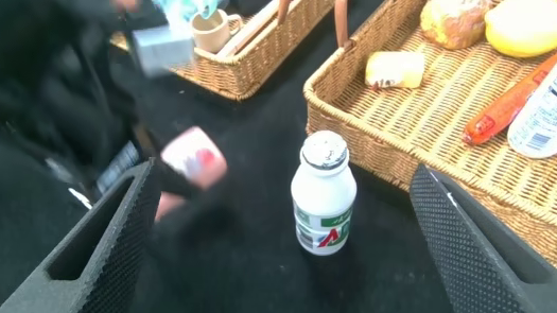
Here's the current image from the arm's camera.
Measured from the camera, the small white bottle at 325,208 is 26.1 centimetres away.
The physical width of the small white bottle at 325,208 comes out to 5.0 centimetres.
